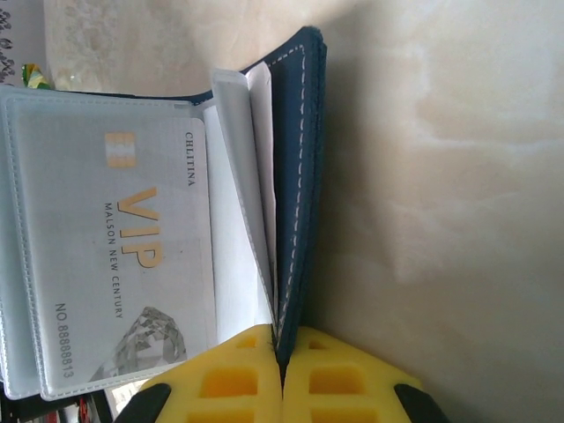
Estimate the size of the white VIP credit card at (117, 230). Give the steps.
Real span: about 8.4 cm
Endpoints: (99, 99), (138, 377)
Span in the image = sqrt((138 - 99)^2 + (377 - 99)^2) = 281 px
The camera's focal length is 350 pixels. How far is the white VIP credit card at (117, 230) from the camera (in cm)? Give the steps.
Distance from the camera = focal length * real span / span in the image = 350 * 8.4 / 281 = 10.5 cm
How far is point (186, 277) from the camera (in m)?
0.109
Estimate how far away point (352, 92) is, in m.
0.074
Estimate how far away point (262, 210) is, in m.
0.082
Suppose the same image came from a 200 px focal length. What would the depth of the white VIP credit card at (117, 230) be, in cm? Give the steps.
Distance from the camera = focal length * real span / span in the image = 200 * 8.4 / 281 = 6.0 cm
